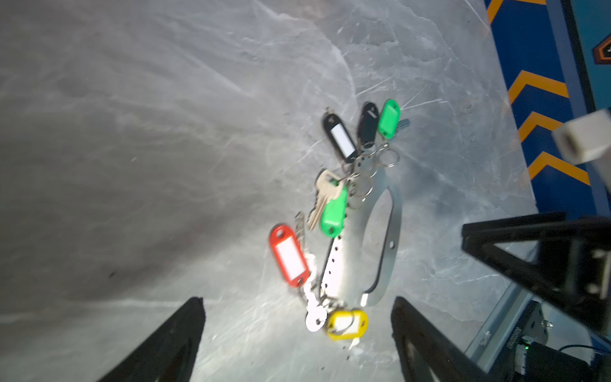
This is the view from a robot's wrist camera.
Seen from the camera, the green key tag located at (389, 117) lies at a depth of 0.24 metres.
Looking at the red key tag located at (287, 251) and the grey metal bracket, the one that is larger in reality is the grey metal bracket.
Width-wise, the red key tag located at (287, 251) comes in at 0.02 metres.
